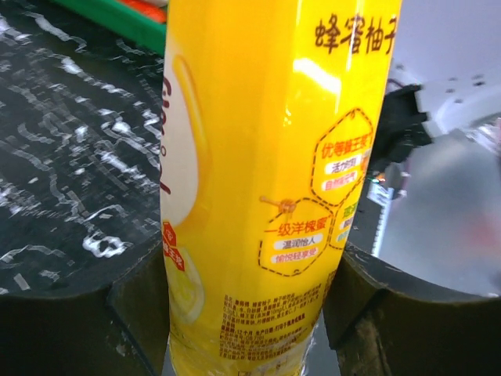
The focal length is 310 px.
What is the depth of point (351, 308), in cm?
9.3
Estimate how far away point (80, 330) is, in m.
0.061
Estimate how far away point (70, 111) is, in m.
0.392
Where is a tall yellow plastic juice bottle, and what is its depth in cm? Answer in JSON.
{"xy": [274, 82], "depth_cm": 6.0}
